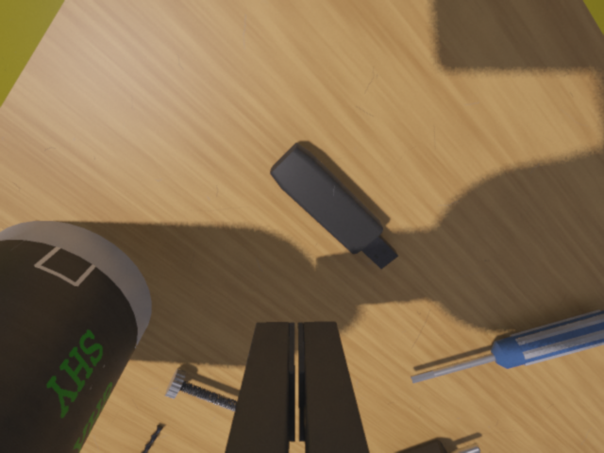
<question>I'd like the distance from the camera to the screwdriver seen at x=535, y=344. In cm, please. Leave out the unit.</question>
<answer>15.1</answer>
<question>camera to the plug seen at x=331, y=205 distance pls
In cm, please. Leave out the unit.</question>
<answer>12.3</answer>
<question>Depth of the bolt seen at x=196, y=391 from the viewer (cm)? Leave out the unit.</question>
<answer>16.5</answer>
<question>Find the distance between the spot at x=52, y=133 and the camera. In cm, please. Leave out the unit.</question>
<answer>12.3</answer>
